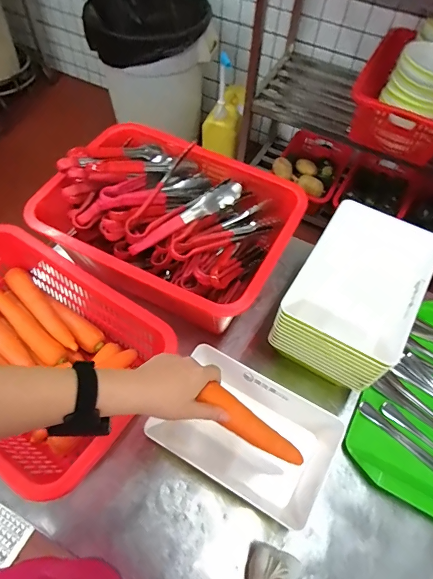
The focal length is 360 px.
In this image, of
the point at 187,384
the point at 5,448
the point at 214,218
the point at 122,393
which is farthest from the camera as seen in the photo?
the point at 214,218

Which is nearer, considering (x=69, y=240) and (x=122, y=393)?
(x=122, y=393)

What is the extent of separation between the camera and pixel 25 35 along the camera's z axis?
2.29 meters

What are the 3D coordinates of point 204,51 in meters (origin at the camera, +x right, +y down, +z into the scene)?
(-0.053, -0.986, 1.620)

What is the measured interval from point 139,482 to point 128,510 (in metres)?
0.05

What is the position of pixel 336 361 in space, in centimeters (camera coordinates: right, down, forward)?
(20.6, 12.7, 62.3)

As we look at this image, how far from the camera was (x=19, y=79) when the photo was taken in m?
2.21

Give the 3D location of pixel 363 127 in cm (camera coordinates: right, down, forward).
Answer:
(53.2, -57.8, 139.5)

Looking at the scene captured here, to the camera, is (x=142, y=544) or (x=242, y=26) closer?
(x=142, y=544)

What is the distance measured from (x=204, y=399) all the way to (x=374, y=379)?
307mm

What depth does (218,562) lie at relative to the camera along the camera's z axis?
54.7 centimetres

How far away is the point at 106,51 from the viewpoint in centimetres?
162.5

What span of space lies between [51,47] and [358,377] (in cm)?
269.0

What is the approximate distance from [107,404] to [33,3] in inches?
107.34

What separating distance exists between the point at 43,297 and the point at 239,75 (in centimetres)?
177.5

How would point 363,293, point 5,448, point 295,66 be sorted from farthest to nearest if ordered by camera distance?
point 295,66
point 363,293
point 5,448

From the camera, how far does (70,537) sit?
0.56 metres

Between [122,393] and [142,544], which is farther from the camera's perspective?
[142,544]

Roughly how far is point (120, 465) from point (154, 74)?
63.29 inches

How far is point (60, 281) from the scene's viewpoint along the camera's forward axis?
0.81 m

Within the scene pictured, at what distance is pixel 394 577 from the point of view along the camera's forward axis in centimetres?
54.1

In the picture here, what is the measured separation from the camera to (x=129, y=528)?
1.857 feet

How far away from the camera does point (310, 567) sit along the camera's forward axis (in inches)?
21.44
